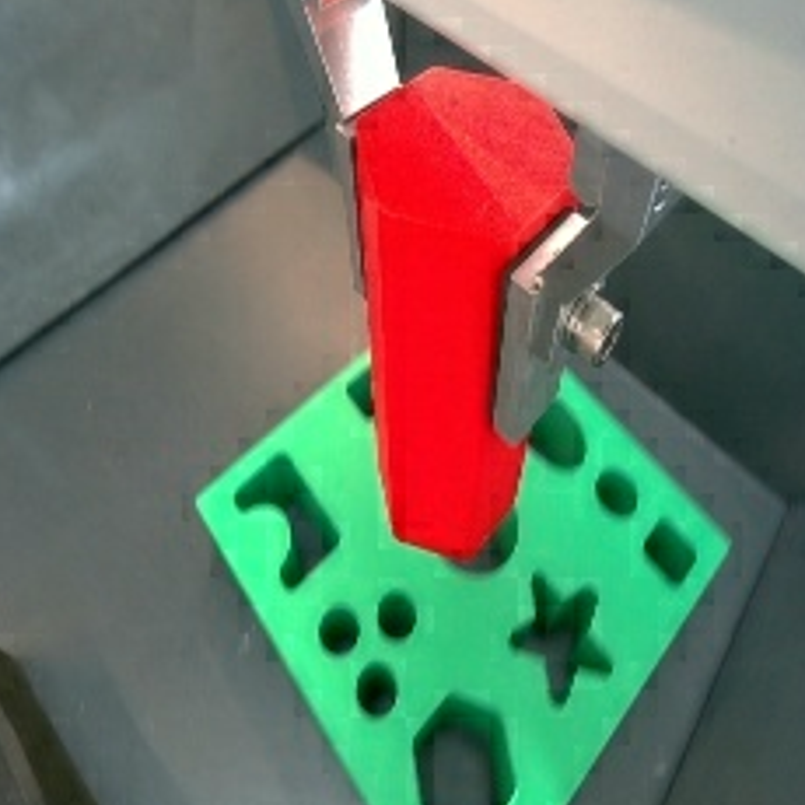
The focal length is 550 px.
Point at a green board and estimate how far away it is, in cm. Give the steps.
Position in the image: (397, 652)
Opposite edges: (318, 721), (634, 444)
Apparent span = √((634 - 318)² + (721 - 444)²) = 420 px
Real span ≈ 23.0 cm
Distance = focal length · real span / apparent span = 550 · 23.0 / 420 = 30.1 cm
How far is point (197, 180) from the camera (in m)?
0.49
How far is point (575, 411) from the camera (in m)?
0.36
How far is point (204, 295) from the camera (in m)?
0.46
